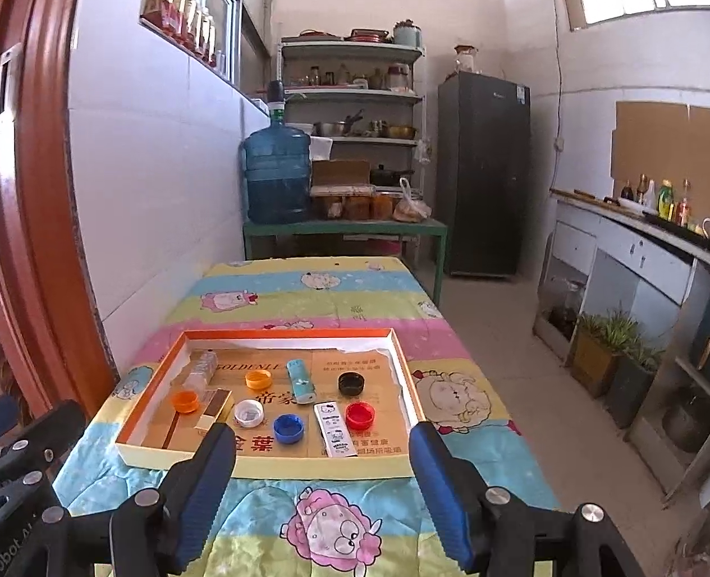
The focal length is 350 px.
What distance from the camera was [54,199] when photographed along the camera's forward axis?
10.96 inches

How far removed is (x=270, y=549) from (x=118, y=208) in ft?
1.625

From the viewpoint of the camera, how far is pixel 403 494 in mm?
258

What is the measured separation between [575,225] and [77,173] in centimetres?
165.7

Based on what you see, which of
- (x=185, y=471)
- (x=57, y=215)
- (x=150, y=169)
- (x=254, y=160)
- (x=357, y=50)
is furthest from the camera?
(x=357, y=50)

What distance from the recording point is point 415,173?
92.14 inches

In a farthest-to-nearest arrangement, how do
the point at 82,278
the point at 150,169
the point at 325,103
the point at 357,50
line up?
the point at 325,103
the point at 357,50
the point at 150,169
the point at 82,278

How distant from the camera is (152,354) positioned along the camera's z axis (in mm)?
448

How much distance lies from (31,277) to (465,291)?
221.4cm

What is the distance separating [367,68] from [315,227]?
180.0 centimetres

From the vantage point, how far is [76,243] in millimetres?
326

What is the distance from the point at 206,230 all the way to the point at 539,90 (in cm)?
255.0

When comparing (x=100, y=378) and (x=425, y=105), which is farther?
(x=425, y=105)

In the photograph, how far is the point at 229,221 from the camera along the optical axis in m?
1.096

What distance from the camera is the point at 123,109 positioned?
40.4cm

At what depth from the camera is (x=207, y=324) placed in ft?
1.781

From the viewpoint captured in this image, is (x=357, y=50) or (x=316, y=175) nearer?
(x=316, y=175)

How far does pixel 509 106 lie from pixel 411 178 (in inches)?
35.88

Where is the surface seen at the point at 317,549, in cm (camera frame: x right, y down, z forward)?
(-2.5, 19.5, 20.4)

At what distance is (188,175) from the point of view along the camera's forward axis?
717mm

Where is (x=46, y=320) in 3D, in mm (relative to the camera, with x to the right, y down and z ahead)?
(-354, 22, 278)

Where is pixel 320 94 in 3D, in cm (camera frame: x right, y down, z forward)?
(-20.5, -137.2, 212.8)
